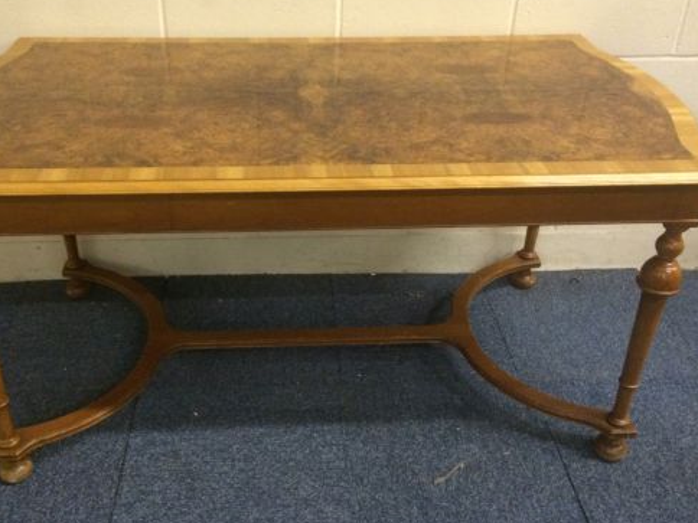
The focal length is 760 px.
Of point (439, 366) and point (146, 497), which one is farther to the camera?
point (439, 366)

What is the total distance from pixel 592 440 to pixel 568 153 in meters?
0.69

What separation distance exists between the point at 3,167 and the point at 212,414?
73 cm

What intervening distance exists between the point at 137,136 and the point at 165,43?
1.59 ft

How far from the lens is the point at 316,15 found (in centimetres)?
173

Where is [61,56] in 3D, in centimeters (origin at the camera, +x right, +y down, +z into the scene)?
(-61, -43, 157)

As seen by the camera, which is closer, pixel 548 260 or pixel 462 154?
pixel 462 154

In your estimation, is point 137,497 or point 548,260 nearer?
point 137,497

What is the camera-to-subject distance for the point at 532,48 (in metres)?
1.69

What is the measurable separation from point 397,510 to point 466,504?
0.45 feet

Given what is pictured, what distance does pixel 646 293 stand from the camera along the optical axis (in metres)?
1.41

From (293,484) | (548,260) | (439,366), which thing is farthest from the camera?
(548,260)

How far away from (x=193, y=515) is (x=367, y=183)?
718 millimetres

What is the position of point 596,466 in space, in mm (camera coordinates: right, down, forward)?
(506, 419, 1577)

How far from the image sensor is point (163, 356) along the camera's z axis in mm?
1729

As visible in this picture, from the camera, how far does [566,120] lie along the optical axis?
1.37m

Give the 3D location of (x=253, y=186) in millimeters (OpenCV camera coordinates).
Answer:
(-148, -115, 1161)

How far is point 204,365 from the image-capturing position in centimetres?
179

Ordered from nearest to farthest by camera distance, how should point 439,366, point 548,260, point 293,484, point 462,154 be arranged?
point 462,154
point 293,484
point 439,366
point 548,260

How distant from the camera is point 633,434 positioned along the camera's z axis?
61.7 inches

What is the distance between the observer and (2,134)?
4.12 feet

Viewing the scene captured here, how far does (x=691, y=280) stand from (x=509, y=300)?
1.80 feet

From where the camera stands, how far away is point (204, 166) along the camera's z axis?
1.19m
